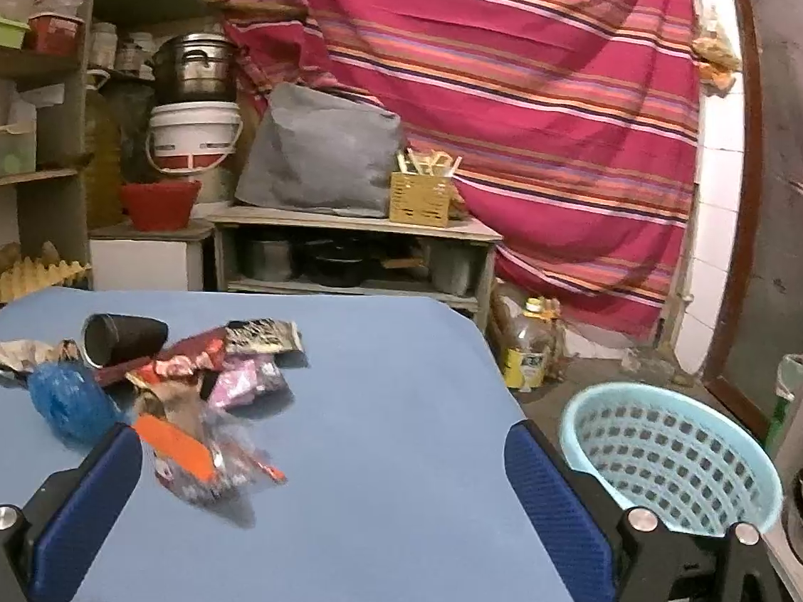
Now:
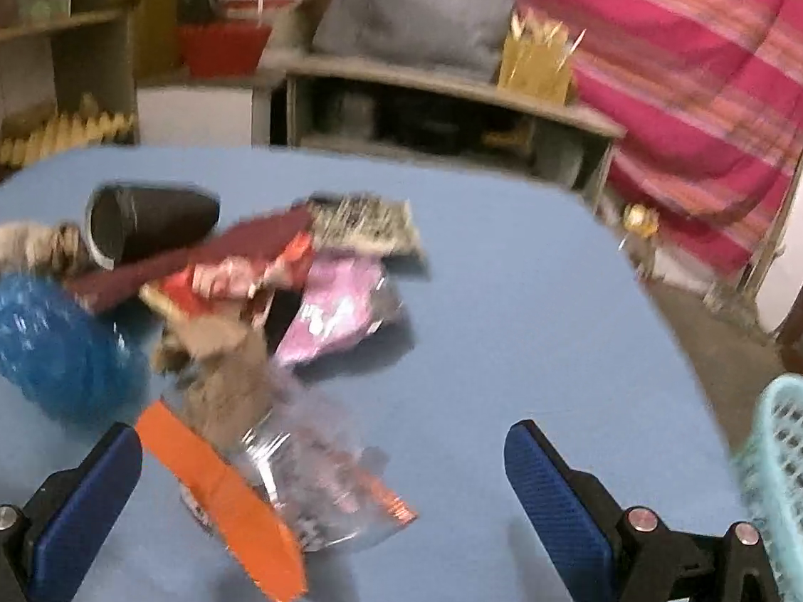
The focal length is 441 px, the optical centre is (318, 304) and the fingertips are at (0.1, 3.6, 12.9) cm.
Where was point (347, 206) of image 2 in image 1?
[250, 326]
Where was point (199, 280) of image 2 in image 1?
[160, 367]
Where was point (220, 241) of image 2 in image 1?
[169, 350]
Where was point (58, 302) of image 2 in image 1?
[84, 372]
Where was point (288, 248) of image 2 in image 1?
[208, 346]
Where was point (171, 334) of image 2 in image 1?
[147, 391]
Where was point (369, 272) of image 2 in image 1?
[265, 362]
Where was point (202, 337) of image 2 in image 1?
[165, 391]
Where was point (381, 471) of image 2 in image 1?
[267, 459]
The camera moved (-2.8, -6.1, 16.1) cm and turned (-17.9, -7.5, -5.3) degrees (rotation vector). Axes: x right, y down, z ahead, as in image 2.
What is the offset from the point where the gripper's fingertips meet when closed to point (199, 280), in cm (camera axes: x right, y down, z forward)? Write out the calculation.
In image 1: (160, 367)
Lens distortion: too large to triangulate
Depth: about 22.1 cm
Right of the camera = (x - centre x) * depth / focal length = (199 - 318) * 22.1 / 441 = -6.0 cm
Down from the camera = (y - centre y) * depth / focal length = (280 - 304) * 22.1 / 441 = -1.2 cm
Offset = (right, down, depth) - fingertips = (-6.0, -1.2, 22.1) - (0.1, 3.6, 12.9) = (-6.1, -4.8, 9.2) cm
Would the fingertips close on that exact spot? no
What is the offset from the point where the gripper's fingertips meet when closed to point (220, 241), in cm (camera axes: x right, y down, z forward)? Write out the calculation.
In image 1: (169, 350)
Lens distortion: too large to triangulate
Depth: about 28.5 cm
Right of the camera: about -6.5 cm
Down from the camera: about -4.2 cm
Offset = (right, down, depth) - fingertips = (-6.5, -4.2, 28.5) - (0.1, 3.6, 12.9) = (-6.6, -7.8, 15.6) cm
Would the fingertips close on that exact spot? no
